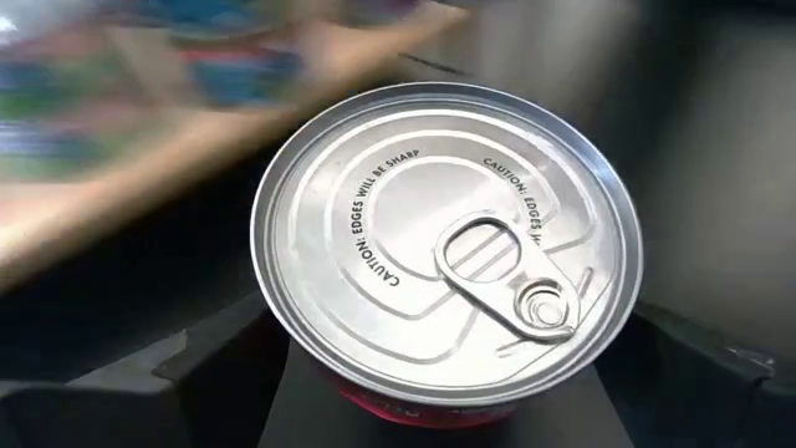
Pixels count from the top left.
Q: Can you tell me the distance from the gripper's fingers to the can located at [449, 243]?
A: 1.1 in.
